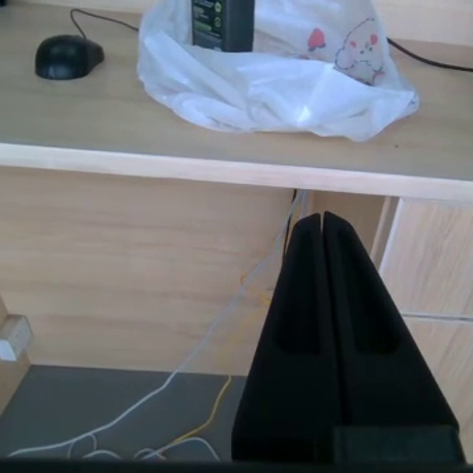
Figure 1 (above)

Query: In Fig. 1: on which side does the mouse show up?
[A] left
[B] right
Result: A
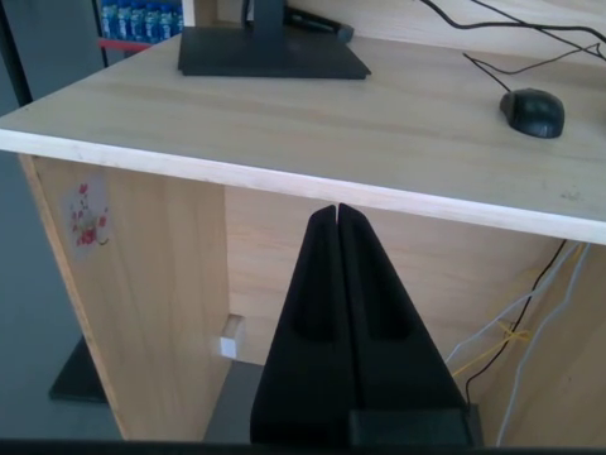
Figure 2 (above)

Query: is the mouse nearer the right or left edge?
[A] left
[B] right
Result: B
